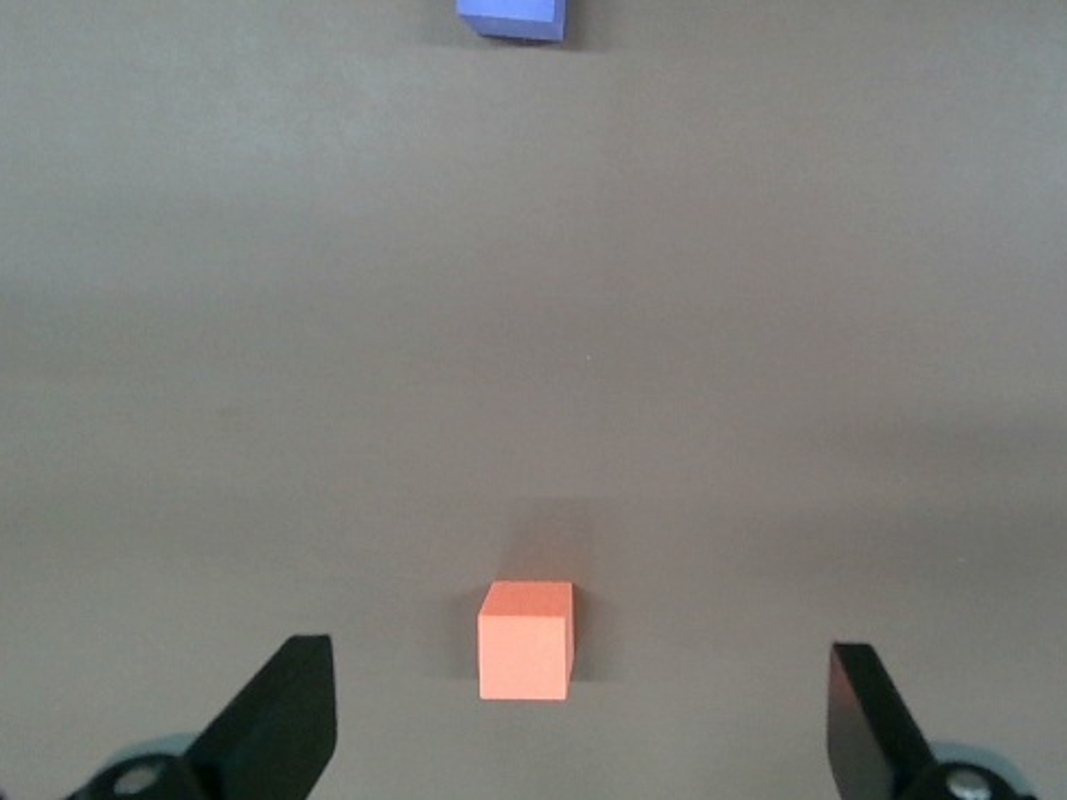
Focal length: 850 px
### check: width of the orange block @ (526, 638) < 11 cm?
Yes.

### How far is the orange block @ (526, 638) from where the picture was taken? Reply in plain English.
The orange block @ (526, 638) lies at roughly 58.6 cm from the camera.

